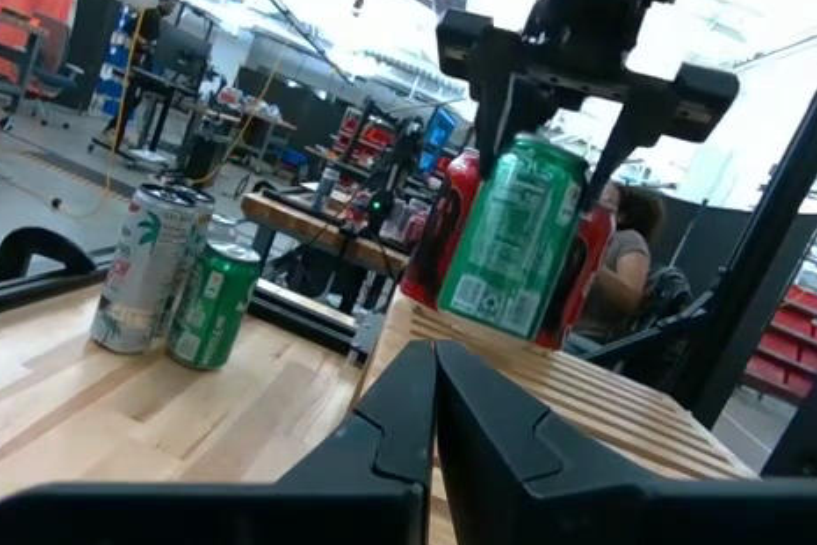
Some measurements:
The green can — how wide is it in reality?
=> 65 mm
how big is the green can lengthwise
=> 118 mm
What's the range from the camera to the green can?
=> 350 mm
